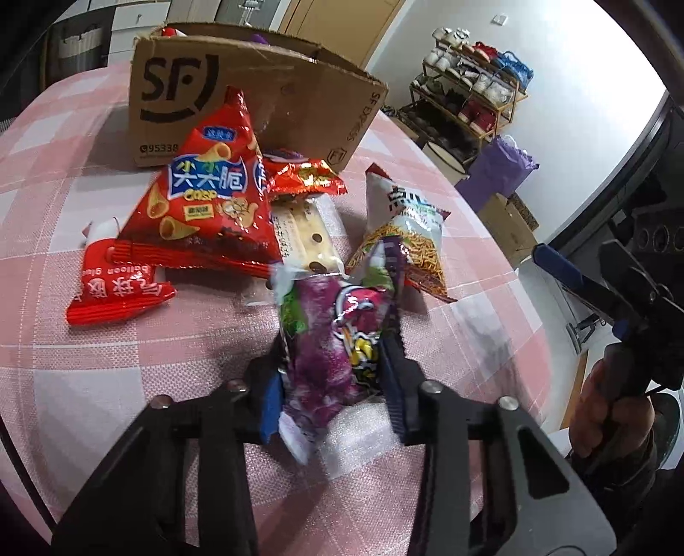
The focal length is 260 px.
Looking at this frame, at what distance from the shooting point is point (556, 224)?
1.29m

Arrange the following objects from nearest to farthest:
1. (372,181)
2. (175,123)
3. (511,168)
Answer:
(175,123), (372,181), (511,168)

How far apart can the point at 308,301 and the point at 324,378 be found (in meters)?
0.03

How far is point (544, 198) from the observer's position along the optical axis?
131.2 centimetres

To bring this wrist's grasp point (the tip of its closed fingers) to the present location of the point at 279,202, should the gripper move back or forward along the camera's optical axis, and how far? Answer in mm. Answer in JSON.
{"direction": "forward", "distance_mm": 24}

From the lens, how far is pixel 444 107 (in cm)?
139.0

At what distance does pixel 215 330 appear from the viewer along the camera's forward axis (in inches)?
4.50

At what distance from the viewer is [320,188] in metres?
0.15

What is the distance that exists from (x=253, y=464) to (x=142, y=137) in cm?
18.8

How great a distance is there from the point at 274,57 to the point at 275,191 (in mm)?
83

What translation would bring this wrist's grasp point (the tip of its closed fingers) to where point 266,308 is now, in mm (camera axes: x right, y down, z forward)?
(-35, -16, 1)

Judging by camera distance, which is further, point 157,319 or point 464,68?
point 464,68

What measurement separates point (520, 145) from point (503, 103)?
0.37 m

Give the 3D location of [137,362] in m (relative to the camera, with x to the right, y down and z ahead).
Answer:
(-0.088, 0.040, 0.088)

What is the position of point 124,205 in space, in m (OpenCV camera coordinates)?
(-0.135, -0.042, 0.126)

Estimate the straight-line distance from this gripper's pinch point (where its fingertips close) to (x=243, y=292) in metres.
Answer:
0.05

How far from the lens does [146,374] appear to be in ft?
0.29

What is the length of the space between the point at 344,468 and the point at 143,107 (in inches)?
8.71

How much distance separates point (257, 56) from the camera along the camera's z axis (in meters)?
0.11

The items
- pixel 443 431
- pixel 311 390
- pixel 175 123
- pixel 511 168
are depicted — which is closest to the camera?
pixel 443 431

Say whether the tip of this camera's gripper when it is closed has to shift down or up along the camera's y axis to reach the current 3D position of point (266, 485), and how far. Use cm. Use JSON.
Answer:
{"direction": "down", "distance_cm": 5.6}

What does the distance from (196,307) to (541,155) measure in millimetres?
1982

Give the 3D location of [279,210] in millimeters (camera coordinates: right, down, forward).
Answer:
(-33, -36, 152)

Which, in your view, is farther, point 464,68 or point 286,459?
point 464,68

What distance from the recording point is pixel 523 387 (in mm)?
189

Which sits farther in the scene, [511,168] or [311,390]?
[511,168]

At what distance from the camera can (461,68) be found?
1.20m
